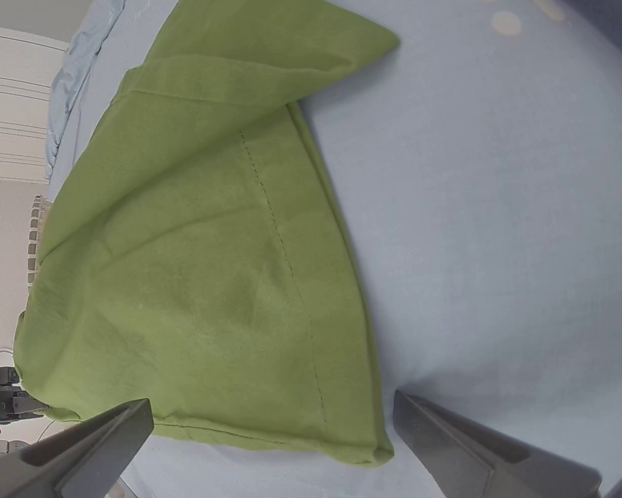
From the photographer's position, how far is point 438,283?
7.3 centimetres

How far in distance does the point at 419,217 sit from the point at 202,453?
175mm

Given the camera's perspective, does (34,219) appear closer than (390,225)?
No

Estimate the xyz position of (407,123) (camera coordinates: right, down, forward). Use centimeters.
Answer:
(3.2, -4.0, 8.0)

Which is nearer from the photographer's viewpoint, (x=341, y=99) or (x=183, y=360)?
(x=341, y=99)

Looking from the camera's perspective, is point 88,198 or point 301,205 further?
point 88,198

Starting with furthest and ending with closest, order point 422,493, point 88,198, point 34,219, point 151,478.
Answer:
point 34,219 → point 151,478 → point 88,198 → point 422,493

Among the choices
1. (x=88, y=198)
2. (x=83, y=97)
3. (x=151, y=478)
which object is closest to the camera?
(x=88, y=198)

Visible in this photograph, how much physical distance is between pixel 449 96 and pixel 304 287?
0.260 ft

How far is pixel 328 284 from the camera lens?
0.296 feet

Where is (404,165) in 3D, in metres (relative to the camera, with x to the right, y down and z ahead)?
(0.029, -0.026, 0.080)

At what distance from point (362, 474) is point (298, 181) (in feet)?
0.369

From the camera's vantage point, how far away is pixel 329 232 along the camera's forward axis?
0.090 meters

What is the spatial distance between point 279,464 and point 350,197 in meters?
0.121

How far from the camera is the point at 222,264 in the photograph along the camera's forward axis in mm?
107

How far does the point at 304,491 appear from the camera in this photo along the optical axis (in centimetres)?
8.8

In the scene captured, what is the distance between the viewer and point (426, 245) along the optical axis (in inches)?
2.98

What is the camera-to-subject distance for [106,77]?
1.020 ft

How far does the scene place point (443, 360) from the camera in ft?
0.233

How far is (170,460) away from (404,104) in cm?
26.6

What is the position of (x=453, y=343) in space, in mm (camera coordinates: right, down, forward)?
(42, 26, 70)

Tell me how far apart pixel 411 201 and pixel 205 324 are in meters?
0.094

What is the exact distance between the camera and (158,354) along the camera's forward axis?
0.411ft
